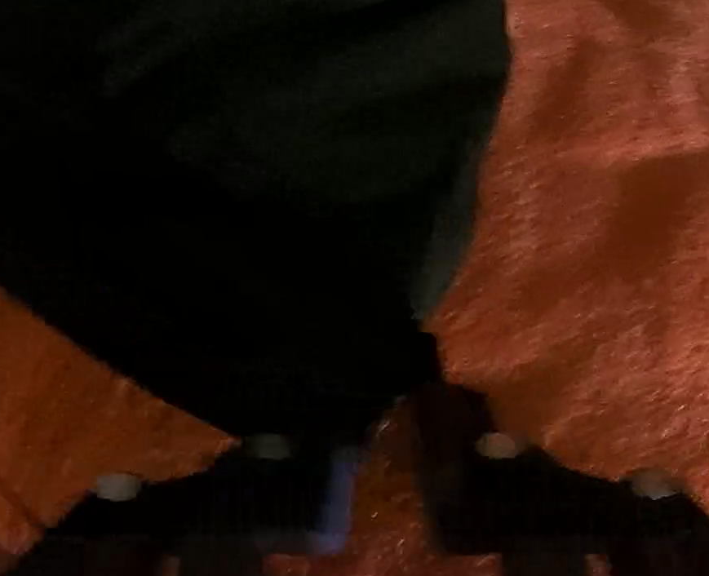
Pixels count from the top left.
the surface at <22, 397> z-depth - 15.5 cm
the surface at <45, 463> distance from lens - 14.8 cm
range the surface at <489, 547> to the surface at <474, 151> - 12.3 cm
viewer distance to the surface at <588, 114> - 15.3 cm
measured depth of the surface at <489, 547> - 7.0 cm
